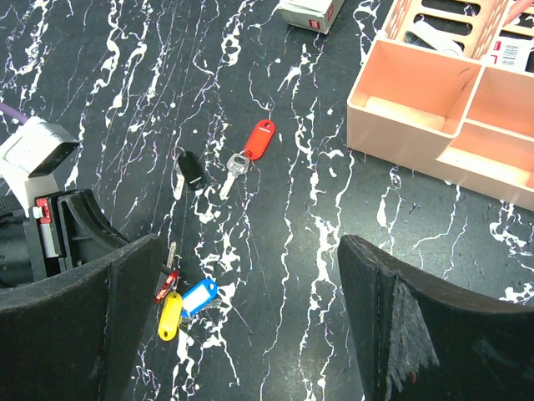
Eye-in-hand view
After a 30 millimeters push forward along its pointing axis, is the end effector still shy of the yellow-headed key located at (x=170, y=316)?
Yes.
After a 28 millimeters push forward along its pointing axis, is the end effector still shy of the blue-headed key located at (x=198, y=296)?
Yes.
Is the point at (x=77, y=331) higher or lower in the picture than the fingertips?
Lower.
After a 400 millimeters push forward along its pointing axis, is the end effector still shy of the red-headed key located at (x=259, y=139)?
No.
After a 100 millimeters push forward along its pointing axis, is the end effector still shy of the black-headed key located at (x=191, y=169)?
Yes.
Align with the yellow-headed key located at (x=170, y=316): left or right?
Left.
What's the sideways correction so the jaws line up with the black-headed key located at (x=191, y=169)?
7.4 centimeters left.
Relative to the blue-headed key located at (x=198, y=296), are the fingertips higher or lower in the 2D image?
Higher.
